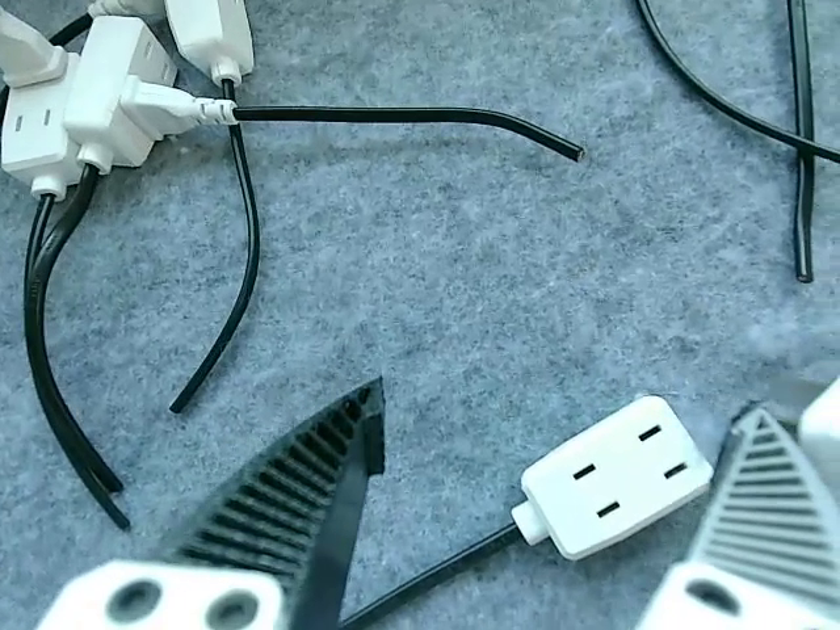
longest side of the white outlet socket block	2 inches.
